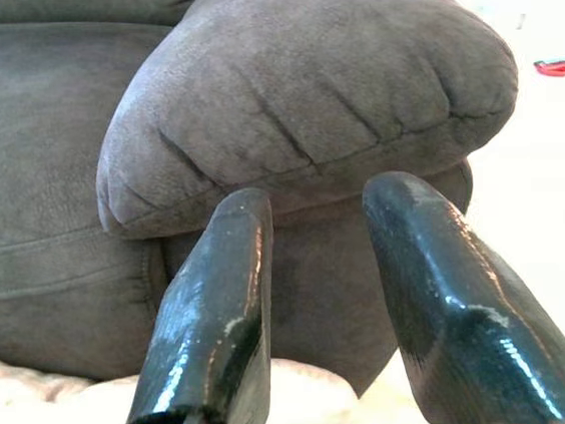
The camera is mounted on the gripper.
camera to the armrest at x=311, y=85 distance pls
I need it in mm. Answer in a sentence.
The camera is 198 mm from the armrest at x=311, y=85.
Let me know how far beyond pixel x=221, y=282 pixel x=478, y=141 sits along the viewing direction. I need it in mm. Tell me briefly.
157 mm, approximately.
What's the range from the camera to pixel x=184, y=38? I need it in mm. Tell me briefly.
Approximately 248 mm.
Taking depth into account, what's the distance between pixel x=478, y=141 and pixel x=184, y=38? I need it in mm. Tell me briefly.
183 mm
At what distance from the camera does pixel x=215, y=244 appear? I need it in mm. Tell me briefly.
Maybe 67 mm.
